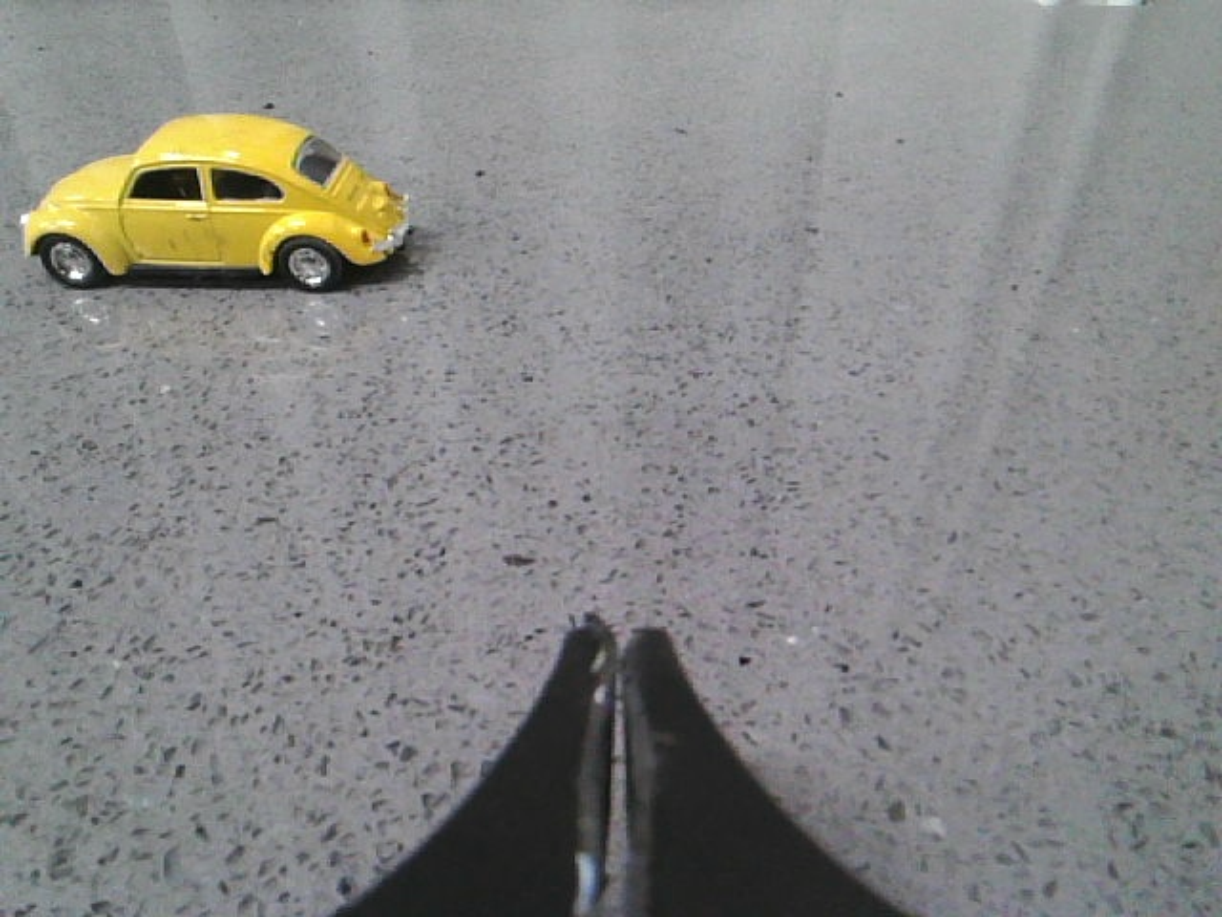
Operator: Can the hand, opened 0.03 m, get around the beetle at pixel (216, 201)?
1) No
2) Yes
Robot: 1
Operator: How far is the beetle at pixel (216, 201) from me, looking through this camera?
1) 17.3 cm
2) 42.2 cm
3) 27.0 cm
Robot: 3
